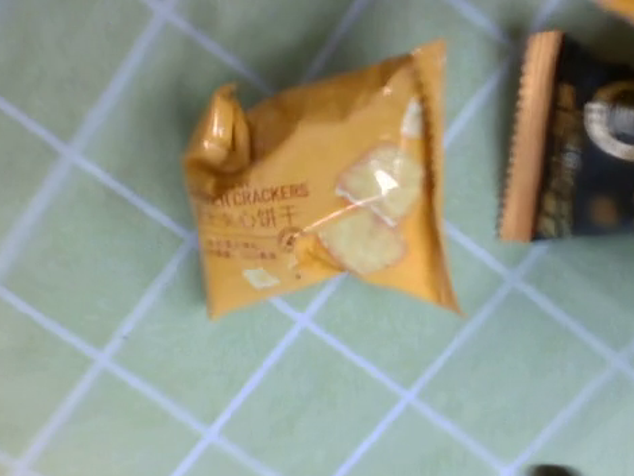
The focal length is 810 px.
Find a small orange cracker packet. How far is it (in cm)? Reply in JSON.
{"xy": [319, 192], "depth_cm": 21.4}
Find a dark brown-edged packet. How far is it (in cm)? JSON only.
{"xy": [587, 151], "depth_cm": 21.7}
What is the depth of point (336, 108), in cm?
21.0
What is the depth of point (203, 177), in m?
0.22
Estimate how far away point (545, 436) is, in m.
0.25
